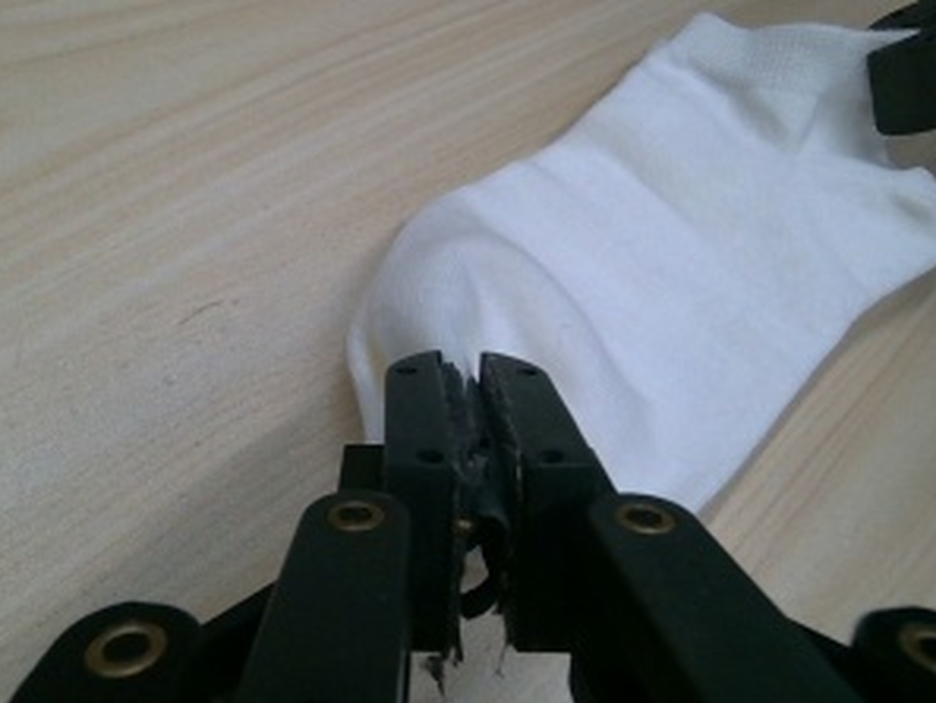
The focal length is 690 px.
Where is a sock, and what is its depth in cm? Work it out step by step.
Position in the image: (669, 256)
Endpoints: (548, 147), (793, 392)
Size in the image = √((793 - 548)² + (392 - 147)²) = 346 px
Real size ≈ 8.0 cm
Depth = focal length · real size / size in the image = 690 · 8.0 / 346 = 16.0 cm
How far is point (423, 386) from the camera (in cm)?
9.2
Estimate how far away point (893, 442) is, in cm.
16.1
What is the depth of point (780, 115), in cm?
18.1
